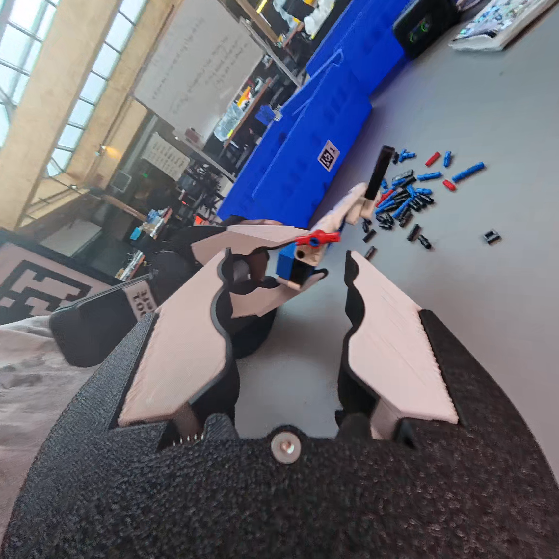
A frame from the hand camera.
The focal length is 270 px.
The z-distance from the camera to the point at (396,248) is 24.6 centimeters.
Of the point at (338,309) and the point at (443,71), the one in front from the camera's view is the point at (338,309).
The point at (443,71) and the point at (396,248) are 27.4 centimeters apart.
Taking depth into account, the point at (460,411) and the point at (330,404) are 17.5 centimeters apart.
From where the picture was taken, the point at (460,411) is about 6.1 centimeters away.
